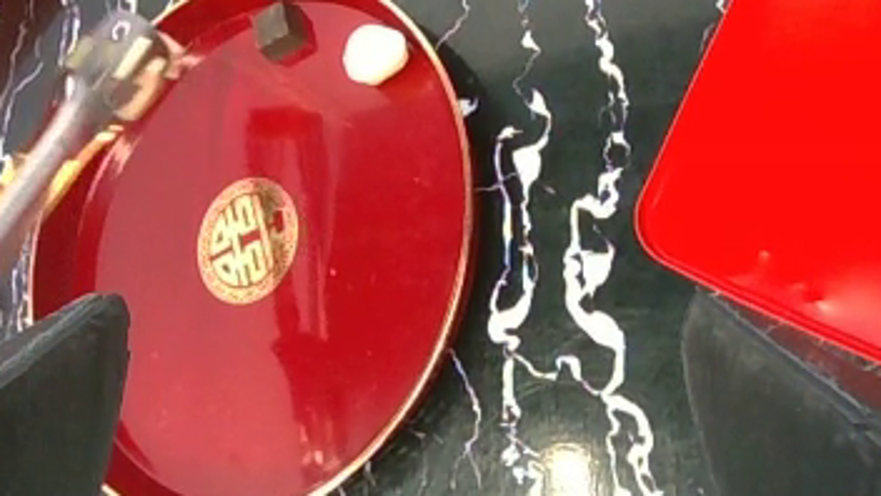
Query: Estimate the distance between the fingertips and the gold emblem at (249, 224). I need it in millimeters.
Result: 402mm
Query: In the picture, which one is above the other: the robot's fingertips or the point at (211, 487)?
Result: the robot's fingertips
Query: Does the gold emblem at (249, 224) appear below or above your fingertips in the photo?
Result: above
